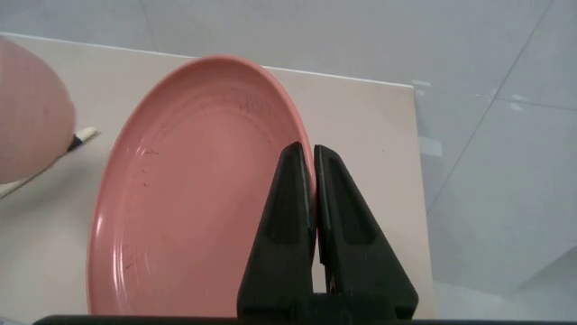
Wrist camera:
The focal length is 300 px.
The camera is separated from the surface at <391, 209> by 428 mm.
The camera is separated from the surface at <132, 184> by 211 mm.
The Euclidean distance from the surface at <94, 246> to the surface at <479, 181> measures 859 mm.
The depth of the surface at <511, 95> is 604 mm.
The surface at <479, 181> is at a depth of 772 mm.
